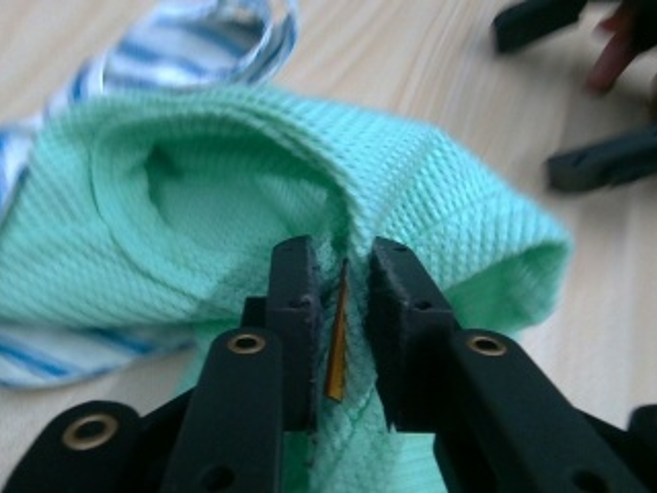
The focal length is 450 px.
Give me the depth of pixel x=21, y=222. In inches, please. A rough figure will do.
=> 4
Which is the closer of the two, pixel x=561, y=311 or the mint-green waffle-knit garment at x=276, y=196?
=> mint-green waffle-knit garment at x=276, y=196
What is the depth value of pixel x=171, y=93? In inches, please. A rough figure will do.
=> 4
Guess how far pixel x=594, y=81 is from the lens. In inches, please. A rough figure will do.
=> 9
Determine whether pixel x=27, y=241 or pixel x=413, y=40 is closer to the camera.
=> pixel x=27, y=241
